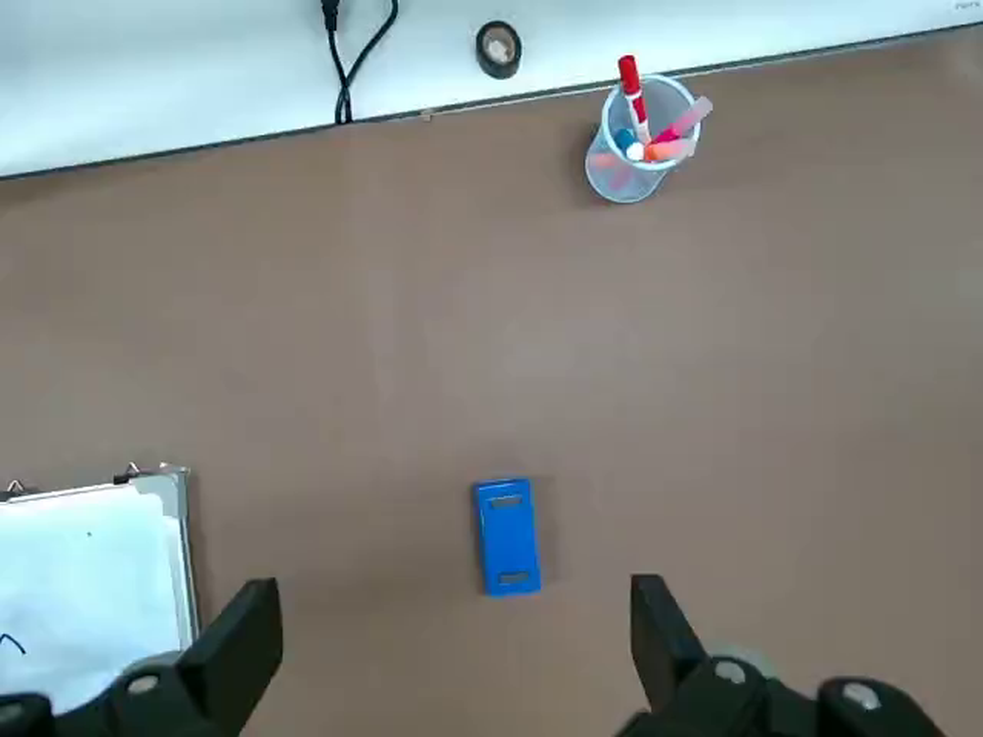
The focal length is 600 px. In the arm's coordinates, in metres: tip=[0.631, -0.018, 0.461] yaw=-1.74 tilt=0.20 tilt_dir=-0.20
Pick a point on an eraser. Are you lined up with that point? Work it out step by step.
Eraser: at (506, 535)
Going straight down, the gripper lands at: (484, 462)
Gap right in the image ≈ 0.020 m
Gap up in the image ≈ -0.067 m
Image right, in the arm's axes = (cos(yaw), sin(yaw)) = (cos(-1.74), sin(-1.74)) = (-0.168, -0.986)
Image up, in the arm's axes = (-sin(yaw), cos(yaw)) = (0.986, -0.168)
Move = gap right * image right + gap up * image up = 0.020 * (-0.168, -0.986) + (-0.067) * (0.986, -0.168) = (-0.069, -0.008) m
Target = tip + move = (0.631, -0.018) + (-0.069, -0.008) = (0.562, -0.026) m
Distance to move = sqrt((-0.069)^2 + (-0.008)^2) = 0.069 m
Lined up (within 0.02 m)? 0.069 >= 0.02, so no
